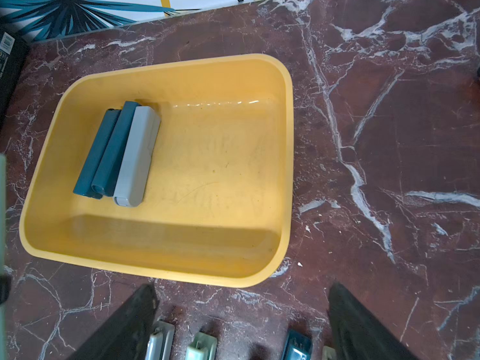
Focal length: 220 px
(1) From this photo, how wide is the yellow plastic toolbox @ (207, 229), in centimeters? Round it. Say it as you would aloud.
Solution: Twenty-five centimetres
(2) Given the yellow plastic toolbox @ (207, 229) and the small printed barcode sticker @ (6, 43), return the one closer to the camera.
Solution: The yellow plastic toolbox
